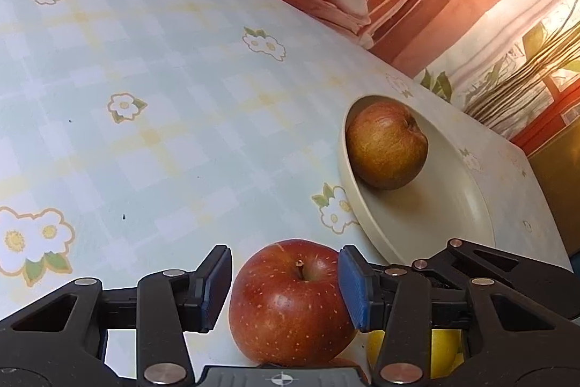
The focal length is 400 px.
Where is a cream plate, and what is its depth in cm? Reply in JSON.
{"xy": [408, 222], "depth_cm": 31.6}
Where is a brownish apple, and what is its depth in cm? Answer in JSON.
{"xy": [387, 147], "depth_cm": 28.2}
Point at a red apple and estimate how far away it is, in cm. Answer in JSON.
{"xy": [289, 316], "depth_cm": 13.7}
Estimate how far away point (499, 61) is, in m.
0.615
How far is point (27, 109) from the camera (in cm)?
18.7
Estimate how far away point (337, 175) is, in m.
0.304
